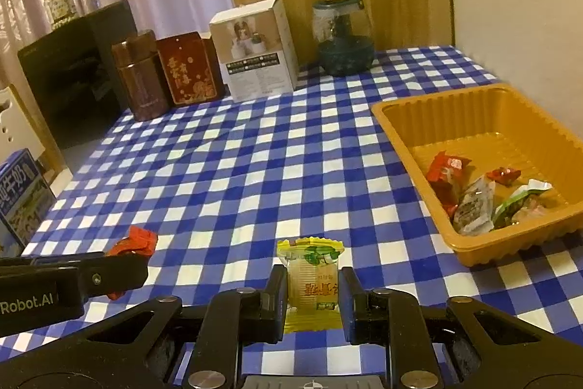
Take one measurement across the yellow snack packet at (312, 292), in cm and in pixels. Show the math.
True span ≈ 3.8 cm
Edges: (309, 237), (315, 330)
Span in pixels = sqrt((315 - 309)^2 + (330 - 237)^2) = 93 px
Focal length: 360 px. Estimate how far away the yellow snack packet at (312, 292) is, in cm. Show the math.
Depth = focal length * true span / span in pixels = 360 * 3.8 / 93 = 14.7 cm
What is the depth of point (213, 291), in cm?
35.5
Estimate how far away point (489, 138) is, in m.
0.47
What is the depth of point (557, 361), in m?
0.05
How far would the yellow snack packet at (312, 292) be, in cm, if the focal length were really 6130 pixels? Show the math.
Depth = focal length * true span / span in pixels = 6130 * 3.8 / 93 = 250.5 cm
